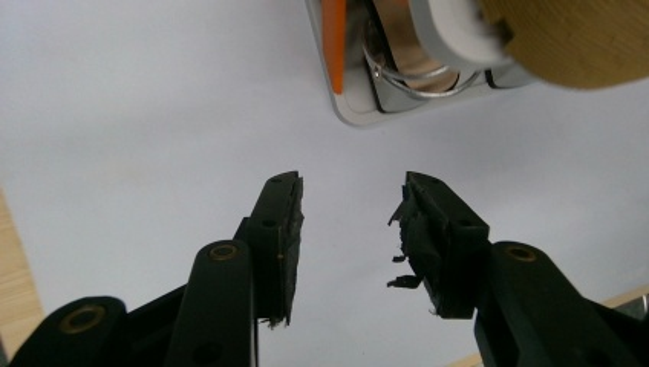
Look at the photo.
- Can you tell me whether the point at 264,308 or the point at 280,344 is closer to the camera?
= point at 264,308
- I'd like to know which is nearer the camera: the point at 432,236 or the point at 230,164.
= point at 432,236
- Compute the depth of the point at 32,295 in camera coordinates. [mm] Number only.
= 269
